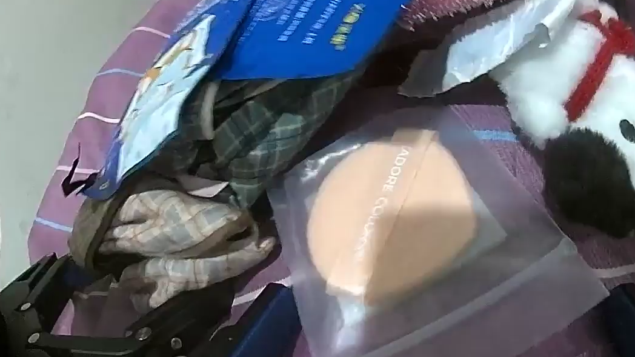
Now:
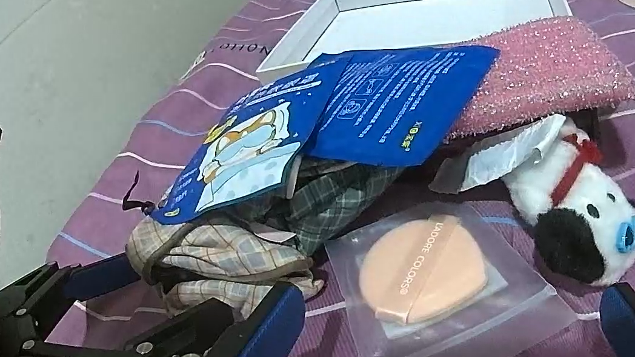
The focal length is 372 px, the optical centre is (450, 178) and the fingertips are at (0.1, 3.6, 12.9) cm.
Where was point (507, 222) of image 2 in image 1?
[506, 139]
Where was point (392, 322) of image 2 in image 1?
[351, 302]
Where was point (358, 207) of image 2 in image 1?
[301, 133]
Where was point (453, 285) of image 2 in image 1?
[430, 242]
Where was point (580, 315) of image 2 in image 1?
[609, 275]
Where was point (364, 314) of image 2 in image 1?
[314, 290]
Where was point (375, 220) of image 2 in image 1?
[329, 143]
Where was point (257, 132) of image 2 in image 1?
[175, 63]
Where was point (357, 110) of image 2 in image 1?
[283, 5]
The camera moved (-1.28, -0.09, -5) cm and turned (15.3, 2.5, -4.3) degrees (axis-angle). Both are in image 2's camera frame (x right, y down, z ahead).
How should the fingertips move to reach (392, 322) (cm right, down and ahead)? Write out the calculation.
Same point in image 1: (351, 302)
Lens distortion: small
Without the rotation = (351, 302) rotated by (-15.3, -2.5, 4.3) degrees = (304, 419)
Parallax in y = 419 - 322 = 97 px
Pixels from centre = 419 - 178 = 241 px
Depth = (focal length * move down - pixels from centre * move ahead) / parallax = (372 * (-0.09) - 241 * (-5)) / 97 = (-33.48 - (-1205)) / 97 = 1171.52 / 97 = 12.1 cm
Right of the camera ~ -2.0 cm
Down from the camera ~ 5.0 cm
Offset = (right, down, depth) - fingertips = (-2.0, 5.0, 12.1) - (0.1, 3.6, 12.9) = (-2.1, 1.4, -0.8) cm
Between the fingers? maybe
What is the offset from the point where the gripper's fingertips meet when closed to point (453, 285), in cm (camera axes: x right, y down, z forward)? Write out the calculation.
Same point in image 1: (430, 242)
Lens distortion: small
Without the rotation = (430, 242) rotated by (-15.3, -2.5, 4.3) degrees = (402, 350)
Parallax in y = 350 - 285 = 65 px
Pixels from centre = 350 - 178 = 172 px
Depth = (focal length * move down - pixels from centre * move ahead) / parallax = (372 * (-0.09) - 172 * (-5)) / 65 = (-33.48 - (-860)) / 65 = 826.52 / 65 = 12.7 cm
Right of the camera = (x - centre x) * depth / focal length = (453 - 450) * 12.7 / 372 = 0.1 cm
Down from the camera = (y - centre y) * depth / focal length = (285 - 178) * 12.7 / 372 = 3.7 cm
Offset = (right, down, depth) - fingertips = (0.1, 3.7, 12.7) - (0.1, 3.6, 12.9) = (0.0, 0.1, -0.2) cm
Between the fingers? yes
